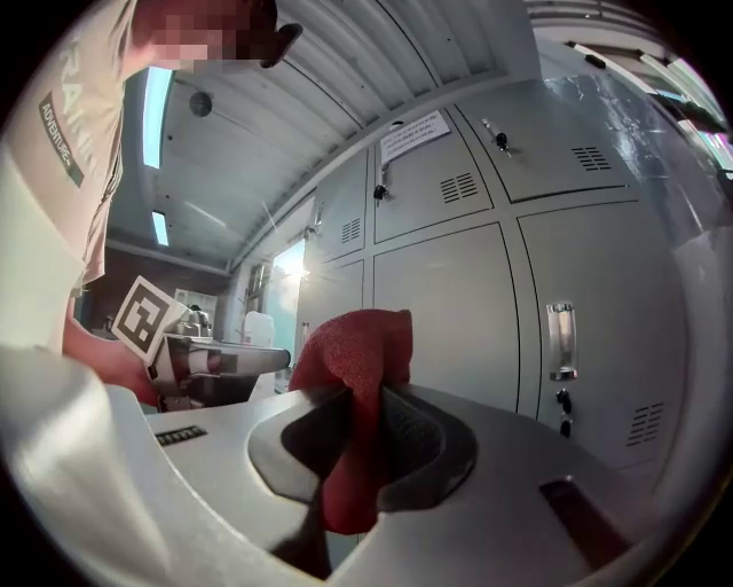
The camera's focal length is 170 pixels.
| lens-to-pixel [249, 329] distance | 141.9 cm |
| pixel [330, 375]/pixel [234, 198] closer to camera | pixel [330, 375] |
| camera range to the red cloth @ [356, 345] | 10.1 cm |
